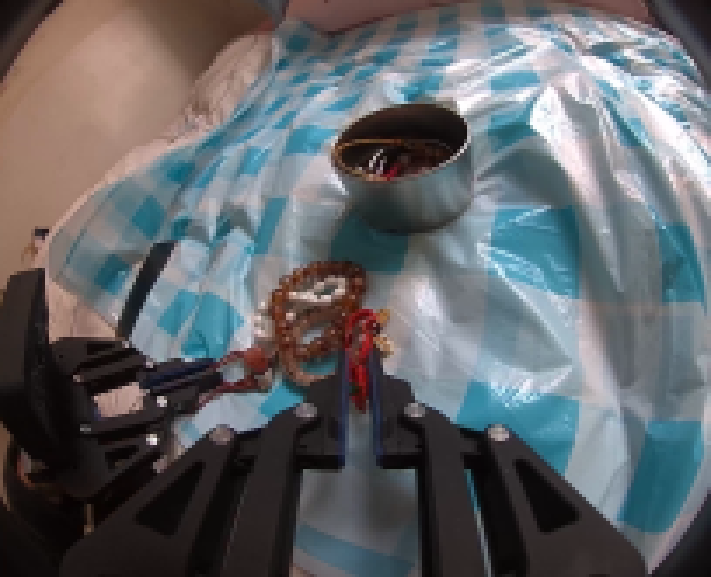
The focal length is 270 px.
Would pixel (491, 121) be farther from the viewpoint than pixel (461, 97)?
No
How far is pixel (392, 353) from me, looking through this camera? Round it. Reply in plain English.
It's 0.14 m away.
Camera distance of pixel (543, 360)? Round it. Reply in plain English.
About 0.10 m from the camera.
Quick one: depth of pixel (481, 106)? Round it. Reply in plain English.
0.19 m from the camera.
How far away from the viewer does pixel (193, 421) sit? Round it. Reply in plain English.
Maybe 0.14 m.
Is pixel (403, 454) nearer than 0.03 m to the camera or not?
No
